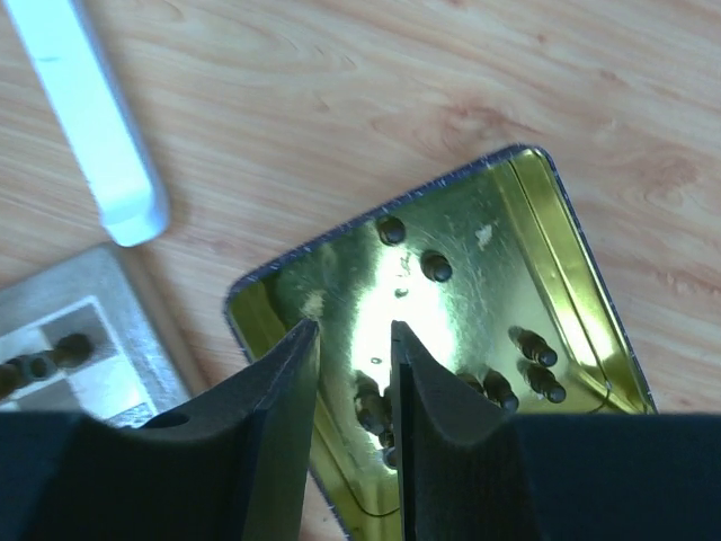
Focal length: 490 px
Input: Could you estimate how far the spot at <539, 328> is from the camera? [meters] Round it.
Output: 0.29 m
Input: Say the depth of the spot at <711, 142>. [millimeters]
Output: 278 mm
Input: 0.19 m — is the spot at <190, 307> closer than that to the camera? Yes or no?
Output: no
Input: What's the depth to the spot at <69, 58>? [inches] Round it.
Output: 10 in
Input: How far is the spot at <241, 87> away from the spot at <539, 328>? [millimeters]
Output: 219 mm
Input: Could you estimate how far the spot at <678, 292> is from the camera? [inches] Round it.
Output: 11 in
